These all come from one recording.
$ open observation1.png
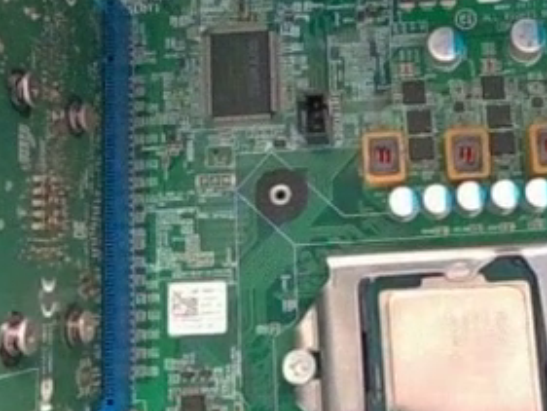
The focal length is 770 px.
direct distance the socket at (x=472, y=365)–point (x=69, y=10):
0.111 metres
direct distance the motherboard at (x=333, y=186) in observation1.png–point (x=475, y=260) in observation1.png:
0.036 metres
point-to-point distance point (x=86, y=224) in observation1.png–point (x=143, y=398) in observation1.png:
0.042 metres
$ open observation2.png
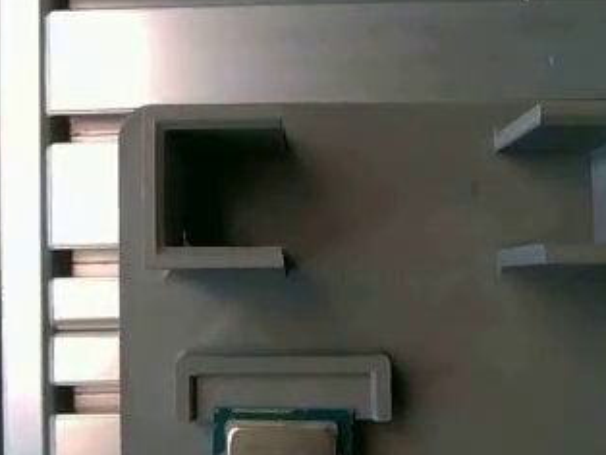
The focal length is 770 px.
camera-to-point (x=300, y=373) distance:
0.205 metres
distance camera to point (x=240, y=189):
0.218 metres
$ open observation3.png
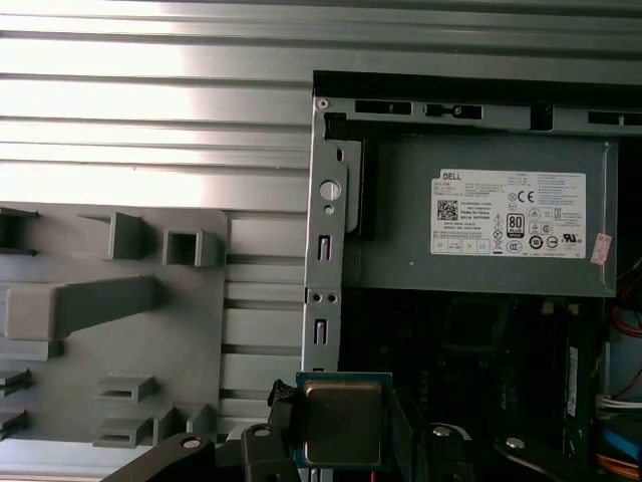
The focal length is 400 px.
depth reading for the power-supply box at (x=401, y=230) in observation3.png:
0.196 metres
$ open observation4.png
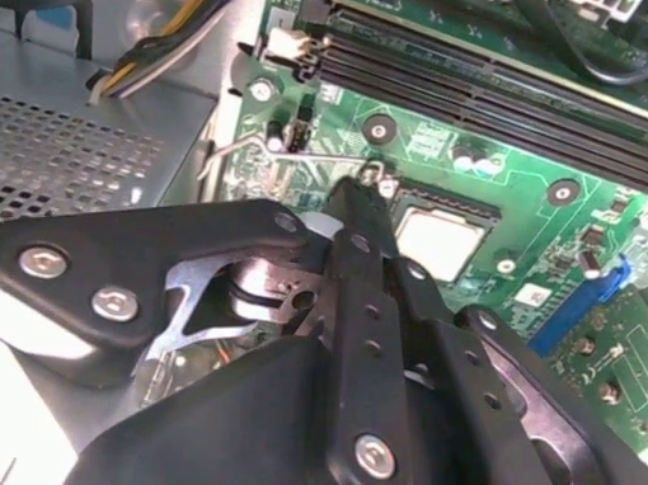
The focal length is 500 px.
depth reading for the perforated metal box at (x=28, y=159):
0.132 metres
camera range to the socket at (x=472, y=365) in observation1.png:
0.162 metres
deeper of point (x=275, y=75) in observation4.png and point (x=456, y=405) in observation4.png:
point (x=275, y=75) in observation4.png
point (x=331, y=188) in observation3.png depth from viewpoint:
0.184 metres
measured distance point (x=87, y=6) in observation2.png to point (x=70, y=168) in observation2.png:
0.050 metres
